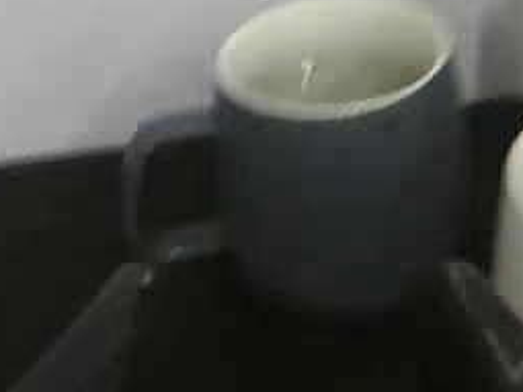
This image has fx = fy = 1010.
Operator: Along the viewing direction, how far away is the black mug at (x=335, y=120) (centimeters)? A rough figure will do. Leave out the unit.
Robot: 29
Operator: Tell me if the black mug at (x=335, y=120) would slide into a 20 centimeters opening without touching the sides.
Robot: Yes.
